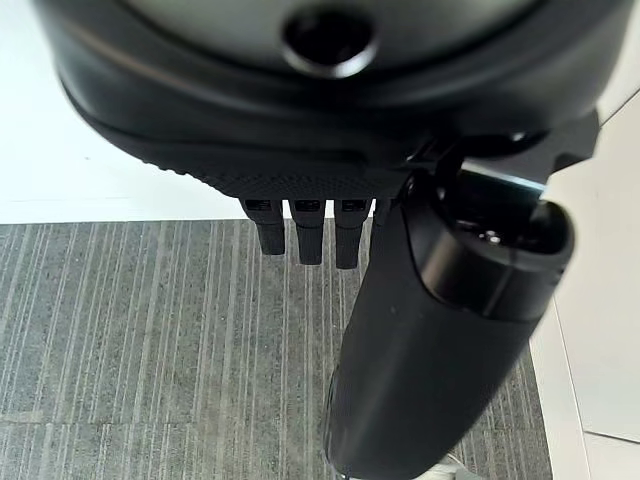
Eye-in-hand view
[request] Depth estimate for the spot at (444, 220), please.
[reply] Approx. 56mm
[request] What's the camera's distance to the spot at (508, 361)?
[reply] Approx. 63mm
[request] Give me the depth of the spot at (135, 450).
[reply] Approx. 515mm
